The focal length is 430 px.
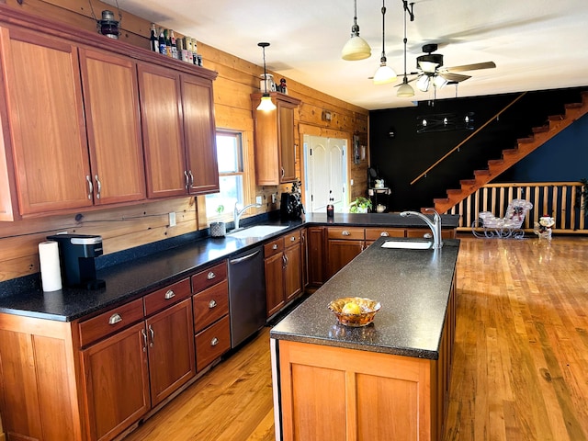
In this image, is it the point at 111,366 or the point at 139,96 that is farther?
the point at 139,96

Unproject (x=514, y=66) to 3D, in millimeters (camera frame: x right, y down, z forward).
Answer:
(2839, -1977, 5586)

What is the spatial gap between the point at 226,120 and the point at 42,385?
2.81 m

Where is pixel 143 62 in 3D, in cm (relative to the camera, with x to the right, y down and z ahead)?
(-98, -102, 282)

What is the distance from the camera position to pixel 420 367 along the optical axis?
5.32ft

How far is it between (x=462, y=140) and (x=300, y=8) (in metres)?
6.74

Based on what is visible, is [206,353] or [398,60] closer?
[206,353]

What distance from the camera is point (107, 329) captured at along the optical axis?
223 centimetres

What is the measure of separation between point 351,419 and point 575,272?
5.15m

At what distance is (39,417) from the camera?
2221mm

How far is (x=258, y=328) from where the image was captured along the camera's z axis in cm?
387

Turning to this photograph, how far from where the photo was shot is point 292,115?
16.8 feet

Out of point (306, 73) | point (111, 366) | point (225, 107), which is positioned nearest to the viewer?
point (111, 366)

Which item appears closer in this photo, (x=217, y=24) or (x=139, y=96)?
(x=139, y=96)

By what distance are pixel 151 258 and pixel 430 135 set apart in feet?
24.7

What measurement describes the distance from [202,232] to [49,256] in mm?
1722

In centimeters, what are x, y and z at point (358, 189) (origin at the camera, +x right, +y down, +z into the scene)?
(133, -63, 894)

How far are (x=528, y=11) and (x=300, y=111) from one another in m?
3.10

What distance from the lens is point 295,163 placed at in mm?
5363

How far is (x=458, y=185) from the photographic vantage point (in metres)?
9.17

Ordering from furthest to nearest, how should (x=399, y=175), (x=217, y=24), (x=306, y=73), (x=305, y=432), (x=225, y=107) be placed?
(x=399, y=175), (x=306, y=73), (x=225, y=107), (x=217, y=24), (x=305, y=432)

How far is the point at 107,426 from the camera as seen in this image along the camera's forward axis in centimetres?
226

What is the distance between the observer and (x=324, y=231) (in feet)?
16.2
